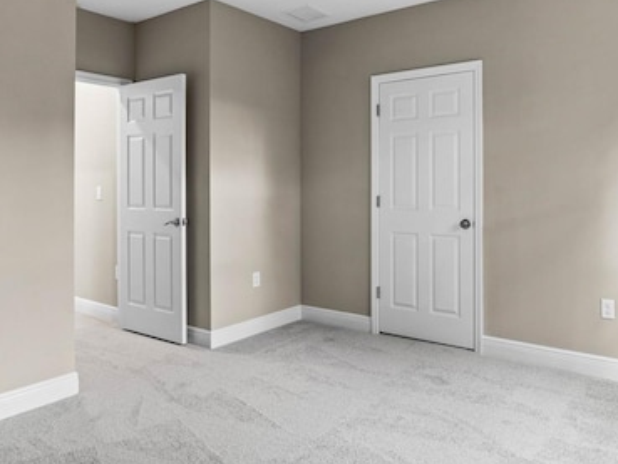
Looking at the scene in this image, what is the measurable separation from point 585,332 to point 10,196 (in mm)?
3417

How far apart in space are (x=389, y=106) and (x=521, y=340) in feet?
6.53

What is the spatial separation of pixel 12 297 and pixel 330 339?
2.16m

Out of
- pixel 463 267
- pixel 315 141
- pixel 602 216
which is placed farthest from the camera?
pixel 315 141

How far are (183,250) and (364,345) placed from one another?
1.52m

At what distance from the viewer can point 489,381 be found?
10.8 feet

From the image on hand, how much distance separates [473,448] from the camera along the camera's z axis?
250cm

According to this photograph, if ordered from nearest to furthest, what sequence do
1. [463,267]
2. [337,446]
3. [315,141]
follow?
[337,446]
[463,267]
[315,141]

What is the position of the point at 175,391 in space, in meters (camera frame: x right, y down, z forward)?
(-0.76, 0.91, 3.31)

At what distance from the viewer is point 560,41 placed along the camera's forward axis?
10.7 feet

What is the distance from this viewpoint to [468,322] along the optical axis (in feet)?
12.6

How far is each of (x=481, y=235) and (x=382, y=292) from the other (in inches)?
39.1

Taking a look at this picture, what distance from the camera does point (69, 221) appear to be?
3.25 m

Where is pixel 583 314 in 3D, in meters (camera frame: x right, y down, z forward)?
(1.74, 0.52, 3.29)

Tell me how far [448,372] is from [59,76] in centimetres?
294

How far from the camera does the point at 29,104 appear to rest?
9.94ft

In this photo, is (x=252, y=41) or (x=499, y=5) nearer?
(x=499, y=5)

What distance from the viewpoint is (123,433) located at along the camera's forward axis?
2.81m

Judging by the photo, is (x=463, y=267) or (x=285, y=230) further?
(x=285, y=230)

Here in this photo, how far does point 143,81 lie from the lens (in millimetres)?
4409

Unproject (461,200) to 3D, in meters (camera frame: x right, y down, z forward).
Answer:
(1.11, -0.23, 3.81)

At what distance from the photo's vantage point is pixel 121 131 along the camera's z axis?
4546 millimetres

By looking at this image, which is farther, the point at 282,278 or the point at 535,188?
the point at 282,278
